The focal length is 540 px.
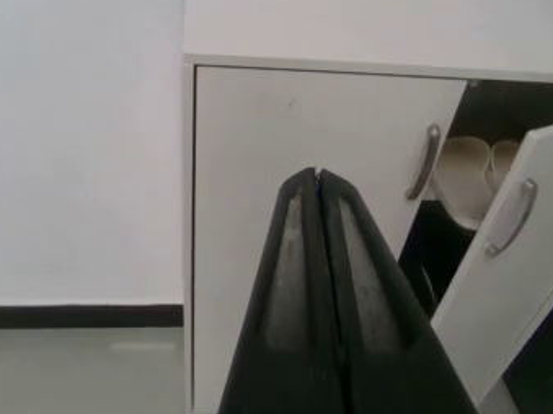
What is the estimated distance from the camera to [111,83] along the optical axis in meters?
0.704

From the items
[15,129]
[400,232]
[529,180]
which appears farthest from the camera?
[15,129]

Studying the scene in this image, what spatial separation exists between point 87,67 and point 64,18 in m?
0.065

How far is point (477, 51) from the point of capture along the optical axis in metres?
0.460

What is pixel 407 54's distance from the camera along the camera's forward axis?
436mm

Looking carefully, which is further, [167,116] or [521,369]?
[521,369]

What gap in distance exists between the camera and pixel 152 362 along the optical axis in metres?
0.989

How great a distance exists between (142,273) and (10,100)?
38.0 centimetres

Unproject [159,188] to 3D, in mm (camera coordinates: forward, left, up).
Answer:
(829, 183, 29)

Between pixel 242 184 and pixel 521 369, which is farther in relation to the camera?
pixel 521 369

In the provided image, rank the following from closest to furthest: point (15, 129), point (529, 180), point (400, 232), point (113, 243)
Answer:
point (529, 180) < point (400, 232) < point (15, 129) < point (113, 243)

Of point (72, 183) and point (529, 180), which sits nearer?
point (529, 180)

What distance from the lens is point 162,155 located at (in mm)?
788

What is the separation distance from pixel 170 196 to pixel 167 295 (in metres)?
0.249

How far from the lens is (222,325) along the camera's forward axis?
2.046 feet

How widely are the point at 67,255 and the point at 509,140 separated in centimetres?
70.9

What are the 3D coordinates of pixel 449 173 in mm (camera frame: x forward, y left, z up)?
(626, -201, 39)

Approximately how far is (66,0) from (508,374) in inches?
38.77

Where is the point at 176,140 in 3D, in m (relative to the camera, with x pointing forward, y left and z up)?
(0.770, 0.145, 0.095)

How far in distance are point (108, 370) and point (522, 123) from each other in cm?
79.5

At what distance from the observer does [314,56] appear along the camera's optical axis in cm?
41.2

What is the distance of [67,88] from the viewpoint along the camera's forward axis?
0.703 metres

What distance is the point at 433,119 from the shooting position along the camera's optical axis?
1.517 feet
